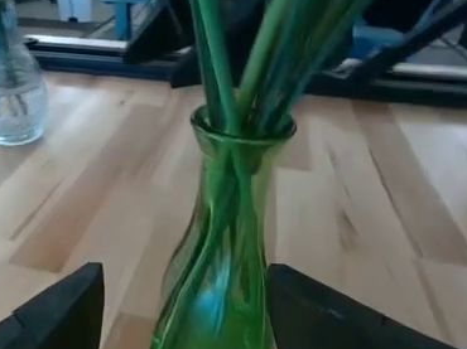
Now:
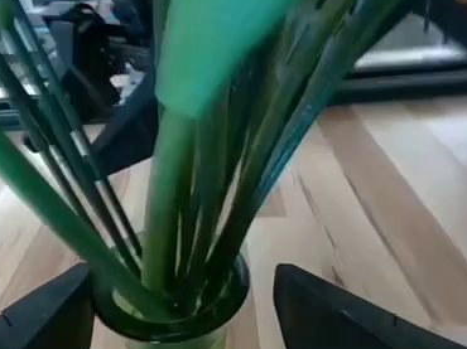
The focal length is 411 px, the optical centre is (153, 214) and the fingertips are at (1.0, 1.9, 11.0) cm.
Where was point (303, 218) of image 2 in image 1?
[326, 174]
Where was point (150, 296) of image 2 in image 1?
[235, 105]
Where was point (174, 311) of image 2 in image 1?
[245, 126]
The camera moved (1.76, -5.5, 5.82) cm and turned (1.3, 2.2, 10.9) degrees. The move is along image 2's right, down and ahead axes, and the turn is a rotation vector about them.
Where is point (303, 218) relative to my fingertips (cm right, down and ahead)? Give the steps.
In image 1: (326, 174)
Lens distortion: small
Corrected for the turn = (326, 174) rotated by (-1.3, -2.2, -10.9) degrees = (298, 154)
Parallax in y = 154 - 218 = -64 px
Pixels from centre = 154 - 214 = -60 px
Depth = (focal length · move down - pixels from centre · move ahead) / parallax = (411 · (-5.5) - (-60) · 5.82) / (-64) = (-2260.5 - (-349.2)) / (-64) = -1911.3 / (-64) = 29.9 cm
Right of the camera = (x - centre x) · depth / focal length = (303 - 153) · 29.9 / 411 = 10.9 cm
Down from the camera = (y - centre y) · depth / focal length = (218 - 214) · 29.9 / 411 = 0.3 cm
Offset = (right, down, depth) - fingertips = (10.9, 0.3, 29.9) - (1.0, 1.9, 11.0) = (9.9, -1.6, 18.9) cm
Would closing now pinch that exact spot? no
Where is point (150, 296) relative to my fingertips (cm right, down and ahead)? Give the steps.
In image 1: (235, 105)
Lens distortion: small
Corrected for the turn = (235, 105) rotated by (-1.3, -2.2, -10.9) degrees = (197, 104)
Parallax in y = 104 - 296 = -192 px
Pixels from centre = 104 - 214 = -110 px
Depth = (focal length · move down - pixels from centre · move ahead) / parallax = (411 · (-5.5) - (-110) · 5.82) / (-192) = (-2260.5 - (-640.2)) / (-192) = -1620.3 / (-192) = 8.4 cm
Right of the camera = (x - centre x) · depth / focal length = (150 - 153) · 8.4 / 411 = -0.1 cm
Down from the camera = (y - centre y) · depth / focal length = (296 - 214) · 8.4 / 411 = 1.7 cm
Offset = (right, down, depth) - fingertips = (-0.1, 1.7, 8.4) - (1.0, 1.9, 11.0) = (-1.1, -0.2, -2.6) cm
Would closing now pinch that exact spot? maybe
